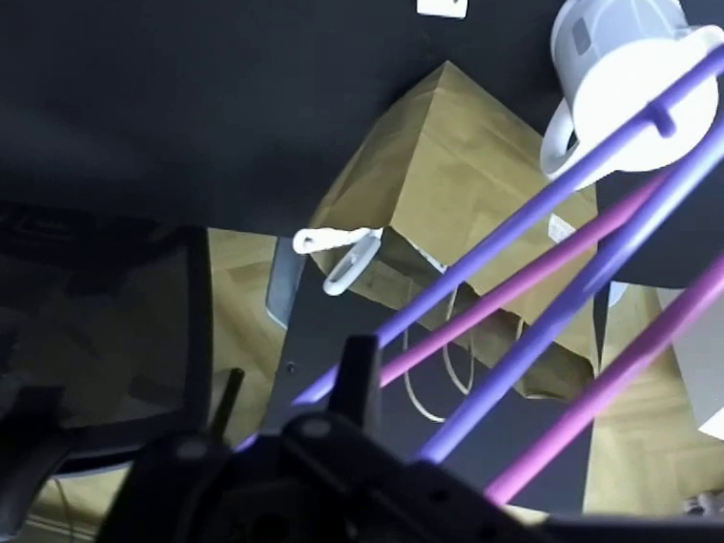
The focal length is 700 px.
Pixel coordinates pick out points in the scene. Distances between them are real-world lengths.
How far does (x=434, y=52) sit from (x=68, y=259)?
25.92 inches

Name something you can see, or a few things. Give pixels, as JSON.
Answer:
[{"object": "purple rod hanger", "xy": [589, 283]}, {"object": "slim pink-magenta rod hanger", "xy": [713, 283]}]

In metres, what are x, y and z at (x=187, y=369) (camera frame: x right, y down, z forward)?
(-0.224, 0.128, 0.936)

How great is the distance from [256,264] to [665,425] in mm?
1384

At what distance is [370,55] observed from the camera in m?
0.777

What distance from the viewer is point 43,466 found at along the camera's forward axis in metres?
0.811

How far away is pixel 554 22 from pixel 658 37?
179mm

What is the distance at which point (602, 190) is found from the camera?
2.708 ft

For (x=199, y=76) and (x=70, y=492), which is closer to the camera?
(x=199, y=76)

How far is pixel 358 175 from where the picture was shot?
0.651m

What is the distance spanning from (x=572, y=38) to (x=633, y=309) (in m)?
1.392

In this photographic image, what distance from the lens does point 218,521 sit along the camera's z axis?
0.104 meters

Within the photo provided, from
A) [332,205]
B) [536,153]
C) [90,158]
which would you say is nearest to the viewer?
[332,205]

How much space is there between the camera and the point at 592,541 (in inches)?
3.53

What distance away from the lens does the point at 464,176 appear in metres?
0.665

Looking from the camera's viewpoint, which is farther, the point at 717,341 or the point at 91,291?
the point at 717,341

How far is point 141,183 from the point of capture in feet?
3.039

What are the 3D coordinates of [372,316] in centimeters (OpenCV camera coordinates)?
(1.5, 6.0, 93.8)
